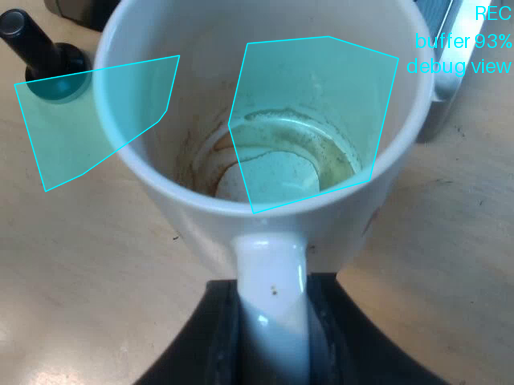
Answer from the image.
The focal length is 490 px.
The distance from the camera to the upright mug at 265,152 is 0.181 m.
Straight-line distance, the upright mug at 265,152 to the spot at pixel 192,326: 0.103 m.
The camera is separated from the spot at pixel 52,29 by 0.419 m.
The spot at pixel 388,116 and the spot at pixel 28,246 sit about 0.305 m from each other.
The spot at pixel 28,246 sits 0.358 m from the camera.
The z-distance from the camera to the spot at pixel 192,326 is 0.088 m.
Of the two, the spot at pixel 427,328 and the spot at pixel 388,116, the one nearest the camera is the spot at pixel 388,116.
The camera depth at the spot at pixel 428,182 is 0.345 m.
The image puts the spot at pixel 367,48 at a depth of 0.139 m.
